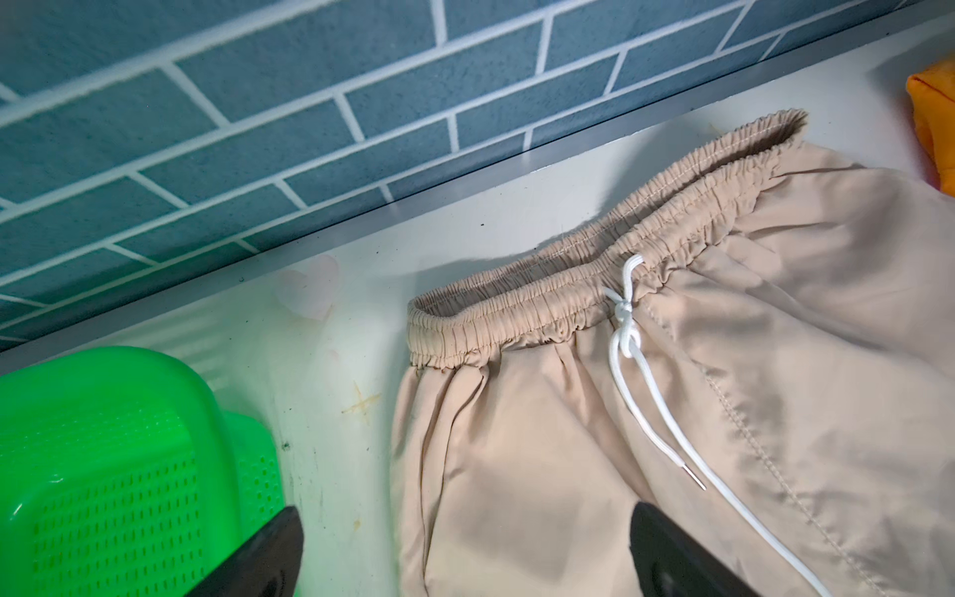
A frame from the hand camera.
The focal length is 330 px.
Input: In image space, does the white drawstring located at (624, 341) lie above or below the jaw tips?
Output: Above.
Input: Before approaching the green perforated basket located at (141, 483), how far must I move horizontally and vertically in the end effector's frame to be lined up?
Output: Left: 9.1 inches / down: 4.6 inches.
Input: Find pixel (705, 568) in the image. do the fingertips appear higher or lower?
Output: Higher.
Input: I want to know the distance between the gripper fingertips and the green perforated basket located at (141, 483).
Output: 11.1 inches.
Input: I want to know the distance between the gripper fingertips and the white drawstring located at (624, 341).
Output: 6.6 inches.
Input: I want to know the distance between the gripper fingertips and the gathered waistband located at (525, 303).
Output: 6.3 inches.
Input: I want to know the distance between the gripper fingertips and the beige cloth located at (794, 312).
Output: 10.8 inches.
